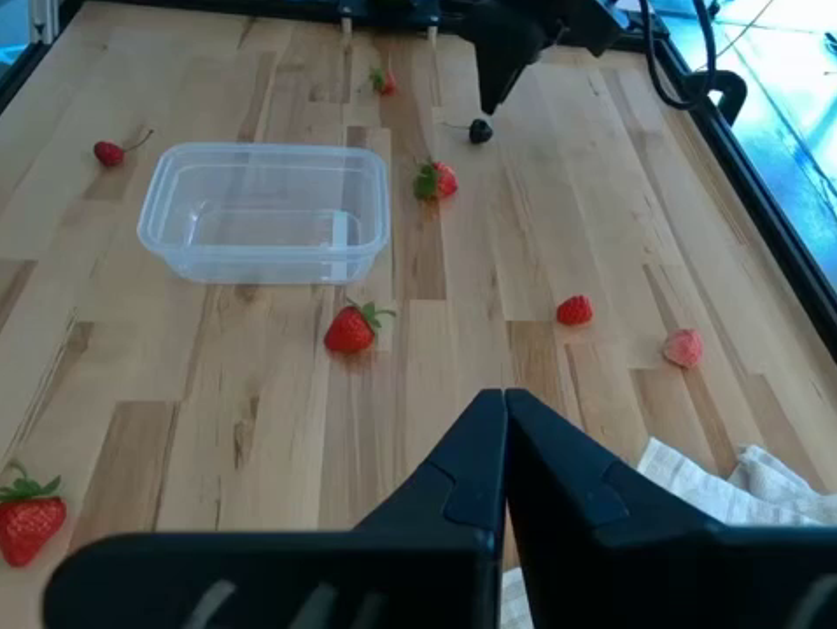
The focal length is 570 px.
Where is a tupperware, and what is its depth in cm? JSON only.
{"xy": [263, 212], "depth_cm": 48.4}
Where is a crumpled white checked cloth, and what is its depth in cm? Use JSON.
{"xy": [741, 489], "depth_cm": 37.9}
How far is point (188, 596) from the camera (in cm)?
3.6
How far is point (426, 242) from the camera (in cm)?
49.3
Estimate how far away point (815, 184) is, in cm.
220.0
